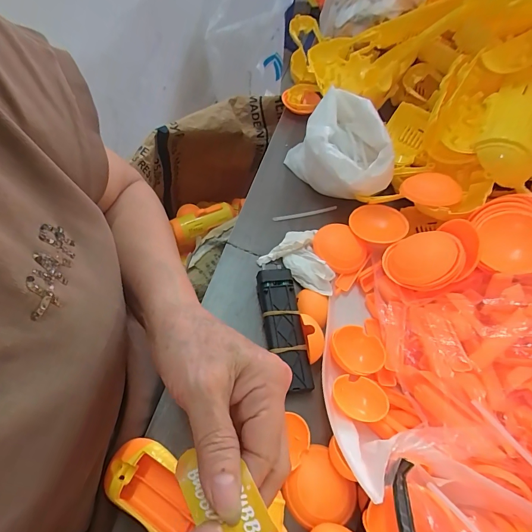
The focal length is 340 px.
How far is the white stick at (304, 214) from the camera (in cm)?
38.1
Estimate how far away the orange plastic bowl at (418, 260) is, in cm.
30.1
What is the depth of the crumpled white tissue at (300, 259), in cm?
34.2
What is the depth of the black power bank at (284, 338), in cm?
29.7
